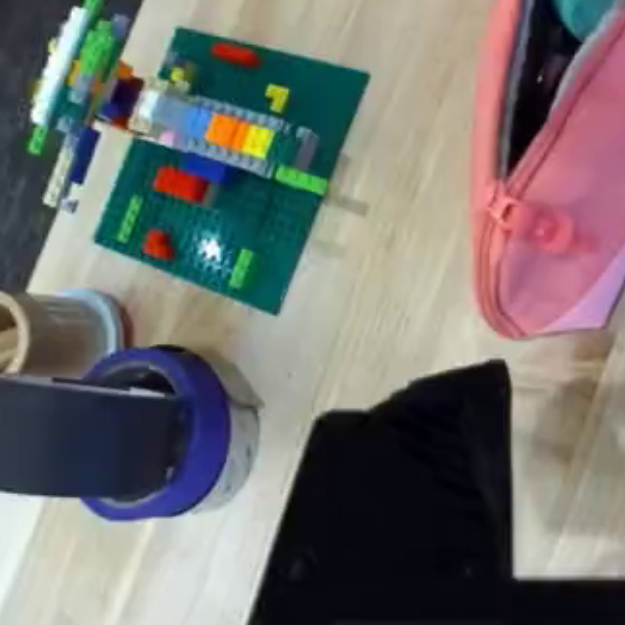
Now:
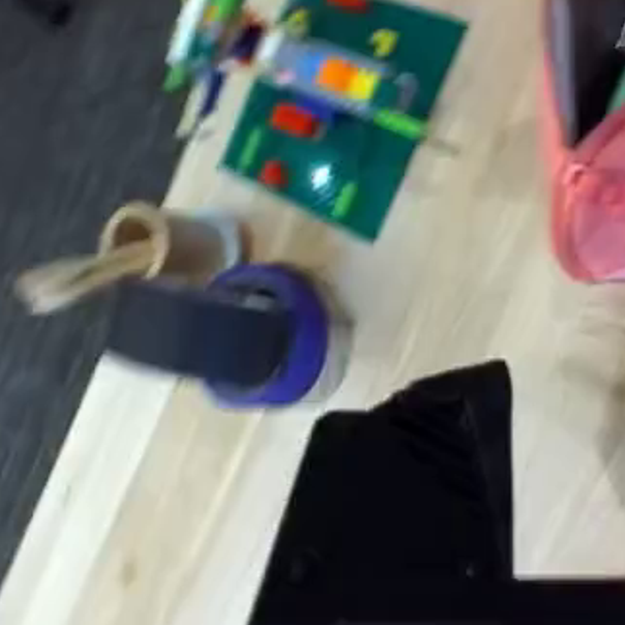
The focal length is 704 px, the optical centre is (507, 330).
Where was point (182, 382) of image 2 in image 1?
[56, 495]
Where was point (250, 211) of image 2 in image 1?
[131, 290]
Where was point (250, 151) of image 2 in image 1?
[129, 223]
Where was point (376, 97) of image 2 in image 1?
[272, 154]
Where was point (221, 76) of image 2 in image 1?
[93, 140]
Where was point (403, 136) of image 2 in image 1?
[305, 193]
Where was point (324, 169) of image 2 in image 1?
[215, 237]
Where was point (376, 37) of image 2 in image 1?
[270, 90]
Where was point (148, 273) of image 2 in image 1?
[7, 369]
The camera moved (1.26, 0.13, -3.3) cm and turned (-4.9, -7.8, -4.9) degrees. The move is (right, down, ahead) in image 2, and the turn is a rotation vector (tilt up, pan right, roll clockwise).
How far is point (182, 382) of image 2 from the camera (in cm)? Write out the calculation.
In image 1: (56, 495)
Lens distortion: small
Corrected for the turn = (56, 495) rotated by (4.9, 7.8, 4.9) degrees = (177, 391)
Shift in y = 391 − 382 = 9 px, too small to triangulate
Depth ≈ 54.1 cm
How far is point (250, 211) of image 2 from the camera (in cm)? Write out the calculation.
In image 1: (131, 290)
Lens distortion: small
Corrected for the turn = (131, 290) rotated by (4.9, 7.8, 4.9) degrees = (250, 207)
Shift in y = 207 − 211 = -4 px, too small to triangulate
Depth ≈ 52.8 cm
